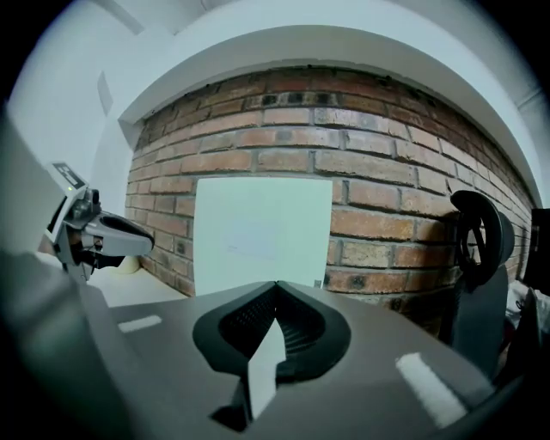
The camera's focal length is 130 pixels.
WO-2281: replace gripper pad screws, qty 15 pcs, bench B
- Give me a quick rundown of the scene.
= Fisheye view from a gripper with black fingers at the bottom, facing a brick wall under a white arch-like edge. A plain pale green-white panel is in front of the wall. There's a grey and black device on the left and dark equipment on the right.
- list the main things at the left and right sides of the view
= grey and black device, round black object
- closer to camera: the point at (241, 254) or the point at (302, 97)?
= point at (241, 254)
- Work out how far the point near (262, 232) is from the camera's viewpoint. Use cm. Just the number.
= 19.4
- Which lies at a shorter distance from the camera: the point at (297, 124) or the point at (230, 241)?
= point at (230, 241)
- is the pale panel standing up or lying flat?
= Standing upright
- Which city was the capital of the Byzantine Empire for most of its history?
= Constantinople was its capital for most of its history.
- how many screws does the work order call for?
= 15 pcs
